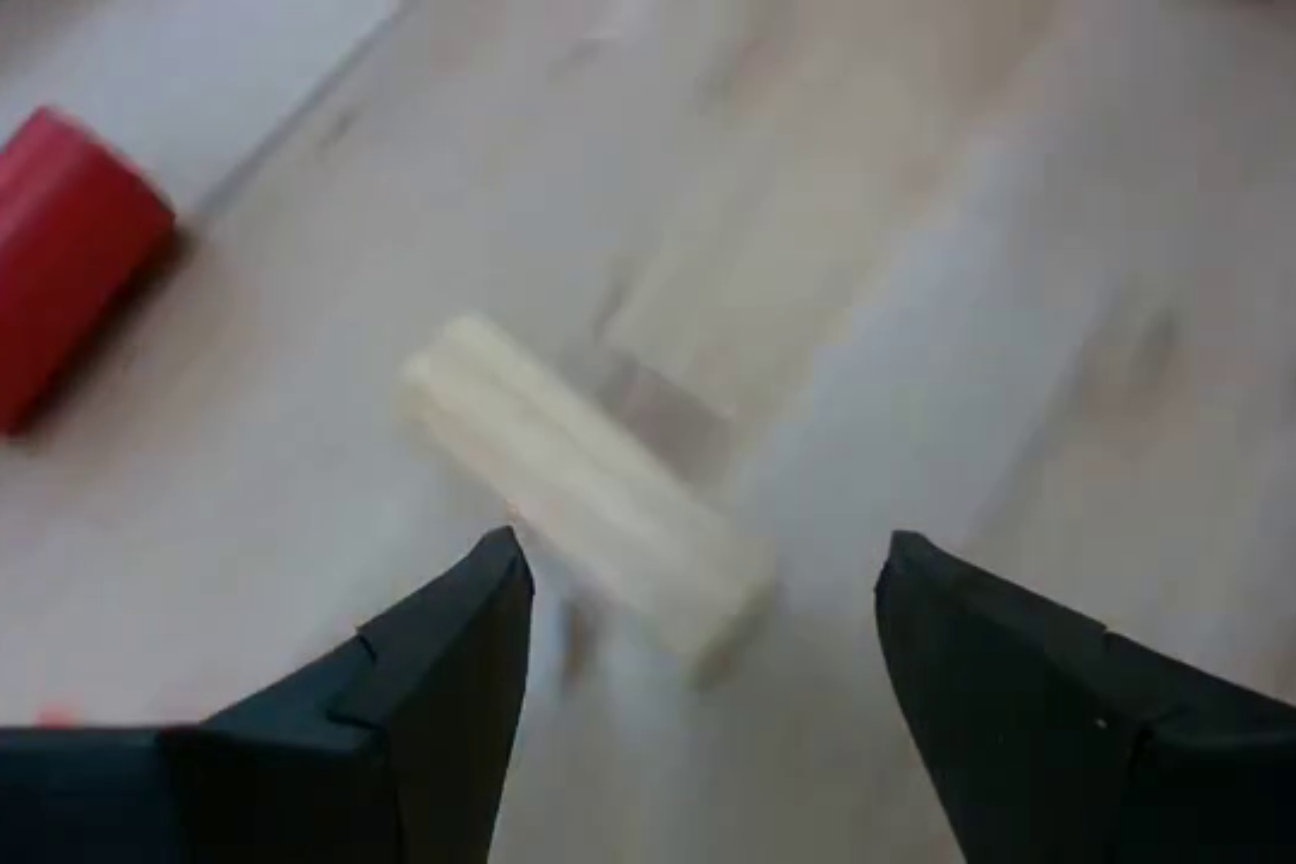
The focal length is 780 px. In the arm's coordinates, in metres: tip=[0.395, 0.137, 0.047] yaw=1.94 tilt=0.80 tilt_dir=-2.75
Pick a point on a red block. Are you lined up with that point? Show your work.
Red block: at (6, 270)
Where the gripper would land if lowered vertically: (694, 616)
Offset right in the picture ≈ -0.120 m
Offset up in the picture ≈ 0.056 m
Picture right, in the arm's axes = (cos(yaw), sin(yaw)) = (cos(1.94), sin(1.94)) = (-0.361, 0.933)
Picture up, in the arm's axes = (-sin(yaw), cos(yaw)) = (-0.933, -0.361)
Move = offset right * picture right + offset up * picture up = -0.120 * (-0.361, 0.933) + 0.056 * (-0.933, -0.361) = (-0.009, -0.132) m
Goal = tip + move = (0.395, 0.137) + (-0.009, -0.132) = (0.386, 0.005) m
Length of the move = sqrt((-0.009)^2 + (-0.132)^2) = 0.132 m
Lined up (within 0.02 m)? 0.132 >= 0.02, so no
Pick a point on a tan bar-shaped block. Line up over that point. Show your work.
Tan bar-shaped block: at (584, 493)
Where the gripper would land if lowered vertically: (694, 616)
Offset right in the picture ≈ -0.018 m
Offset up in the picture ≈ 0.022 m
Picture right, in the arm's axes = (cos(yaw), sin(yaw)) = (cos(1.94), sin(1.94)) = (-0.361, 0.933)
Picture up, in the arm's axes = (-sin(yaw), cos(yaw)) = (-0.933, -0.361)
Move = offset right * picture right + offset up * picture up = -0.018 * (-0.361, 0.933) + 0.022 * (-0.933, -0.361) = (-0.014, -0.025) m
Goal = tip + move = (0.395, 0.137) + (-0.014, -0.025) = (0.381, 0.112) m
Length of the move = sqrt((-0.014)^2 + (-0.025)^2) = 0.029 m
Already lined up (within 0.02 m)? 0.029 >= 0.02, so no
